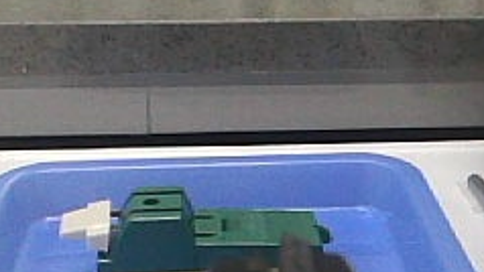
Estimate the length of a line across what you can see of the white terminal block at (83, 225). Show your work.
Real span ≈ 2.8 cm
Edge pixels: (59, 225), (110, 225)
Span in the image = 110 - 59 = 51 px
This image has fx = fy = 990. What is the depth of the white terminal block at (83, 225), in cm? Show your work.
Depth = focal length * real span / span in the image = 990 * 2.8 / 51 = 54.4 cm
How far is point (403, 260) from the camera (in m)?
0.56
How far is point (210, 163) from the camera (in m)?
0.63
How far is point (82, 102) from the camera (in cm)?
72.3
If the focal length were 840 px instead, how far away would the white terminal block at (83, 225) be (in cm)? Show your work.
Depth = focal length * real span / span in the image = 840 * 2.8 / 51 = 46.1 cm
